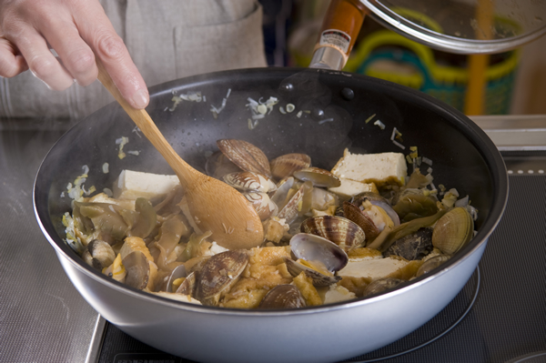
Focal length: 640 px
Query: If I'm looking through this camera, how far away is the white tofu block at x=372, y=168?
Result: about 43.4 cm
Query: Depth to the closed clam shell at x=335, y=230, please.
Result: about 38.0 cm
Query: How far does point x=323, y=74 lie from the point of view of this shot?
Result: about 43.0 cm
